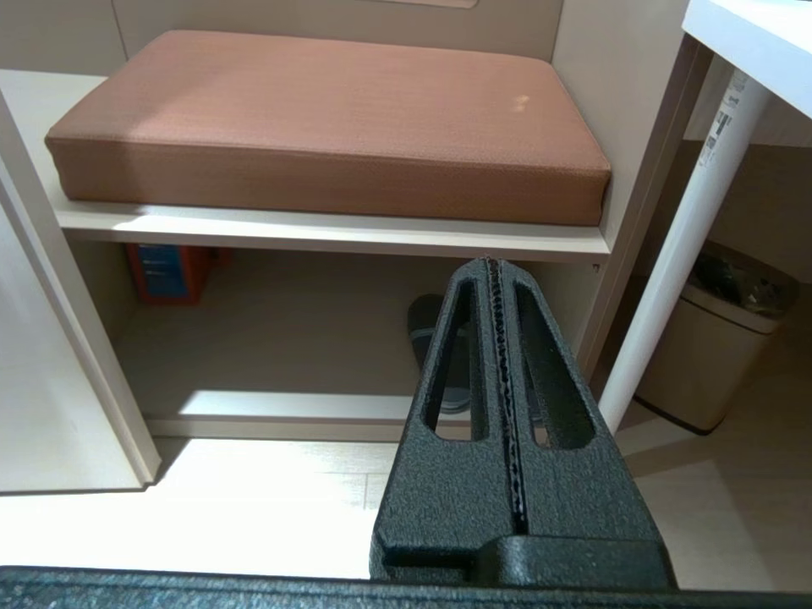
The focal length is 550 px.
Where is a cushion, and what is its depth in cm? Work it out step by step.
Location: (238, 119)
Edges: (67, 112), (592, 138)
Apparent span = sqrt((592 - 67)**2 + (138 - 112)**2) = 526 px
Real span ~ 64.8 cm
Distance from the camera = focal length * real span / apparent span = 550 * 64.8 / 526 = 67.8 cm
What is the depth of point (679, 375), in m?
0.933
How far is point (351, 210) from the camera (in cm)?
68.5
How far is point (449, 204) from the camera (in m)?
0.684
